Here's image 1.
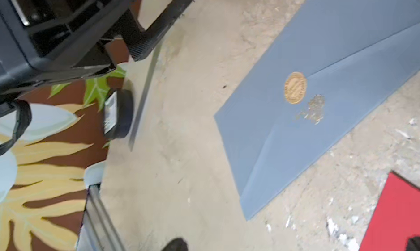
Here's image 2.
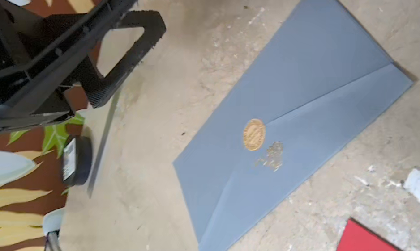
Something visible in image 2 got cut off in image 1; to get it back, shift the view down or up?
up
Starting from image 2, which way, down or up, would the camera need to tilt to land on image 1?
down
